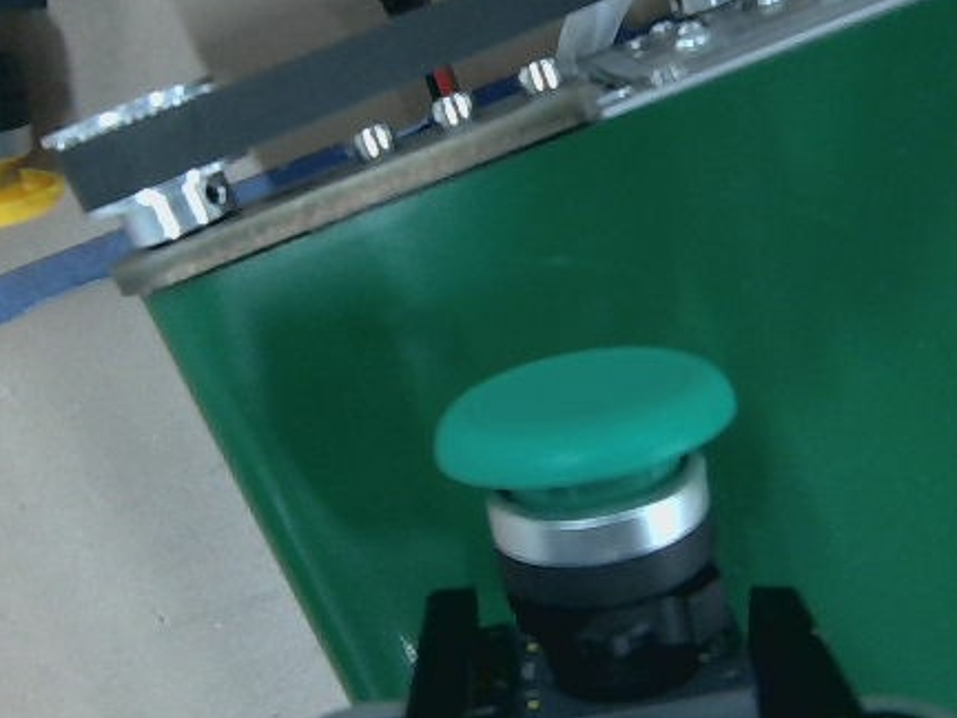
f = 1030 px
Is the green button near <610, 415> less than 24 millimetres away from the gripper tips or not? no
